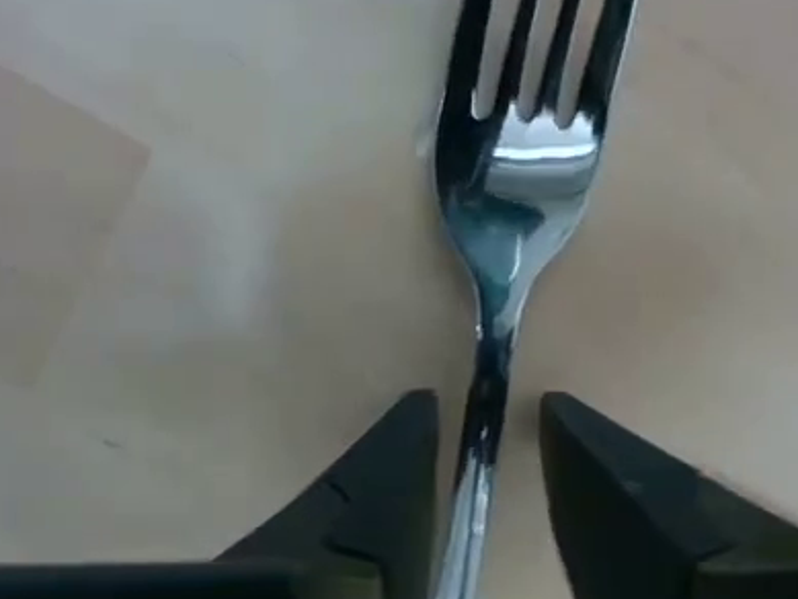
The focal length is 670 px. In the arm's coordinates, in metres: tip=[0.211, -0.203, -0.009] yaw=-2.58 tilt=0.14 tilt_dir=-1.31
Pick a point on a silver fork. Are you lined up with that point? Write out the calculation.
Silver fork: at (517, 165)
Spot straight below the gripper: (503, 413)
Offset right in the picture ~ 0.001 m
Offset up in the picture ~ 0.041 m
Picture right, in the arm's axes = (cos(yaw), sin(yaw)) = (cos(-2.58), sin(-2.58)) = (-0.846, -0.533)
Picture up, in the arm's axes = (-sin(yaw), cos(yaw)) = (0.533, -0.846)
Move = offset right * picture right + offset up * picture up = 0.001 * (-0.846, -0.533) + 0.041 * (0.533, -0.846) = (0.021, -0.035) m
Goal = tip + move = (0.211, -0.203) + (0.021, -0.035) = (0.232, -0.238) m
Distance to move = sqrt(0.021**2 + (-0.035)**2) = 0.041 m
Lined up (within 0.02 m)? 0.041 >= 0.02, so no
